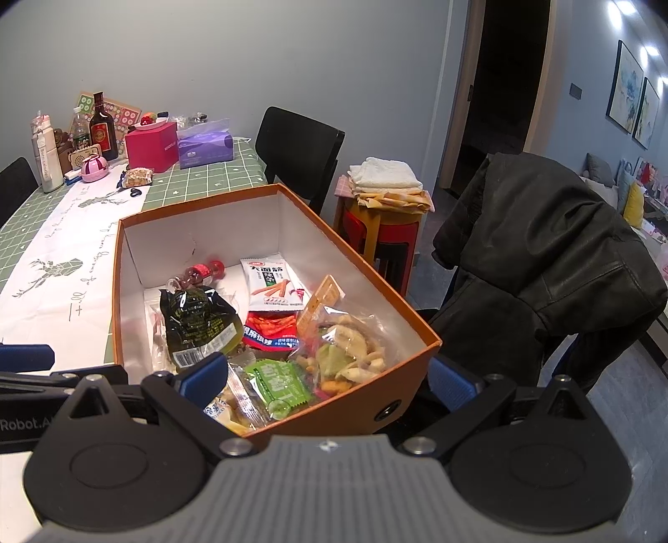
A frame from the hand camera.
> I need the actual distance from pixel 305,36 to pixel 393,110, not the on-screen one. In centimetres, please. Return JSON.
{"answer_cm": 47.9}
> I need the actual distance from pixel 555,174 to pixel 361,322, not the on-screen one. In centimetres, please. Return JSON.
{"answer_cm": 51.8}
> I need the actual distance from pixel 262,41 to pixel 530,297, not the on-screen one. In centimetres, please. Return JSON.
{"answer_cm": 107.7}
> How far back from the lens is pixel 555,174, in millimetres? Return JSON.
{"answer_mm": 468}
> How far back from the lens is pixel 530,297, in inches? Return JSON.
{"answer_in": 18.2}
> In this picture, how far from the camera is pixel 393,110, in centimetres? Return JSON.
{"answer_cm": 114.2}
